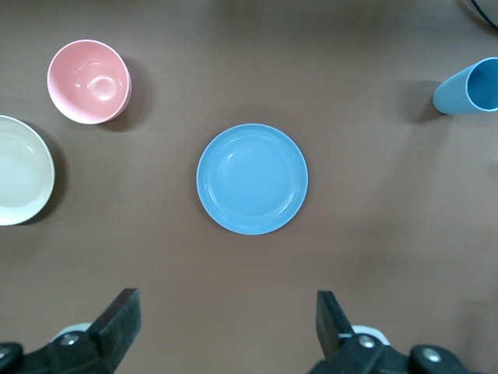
- To reach the pink dish at column 89, row 82, does the blue plate at column 251, row 171 need to go left or right, judging by the image?
- left
- Does the width of the blue plate at column 251, row 171 exceed 4.7 inches? Write 1 for yes and 0 for no.
- 1
- Picture-wise, is the pink dish at column 89, row 82 up or down from the blue plate at column 251, row 171?
- up
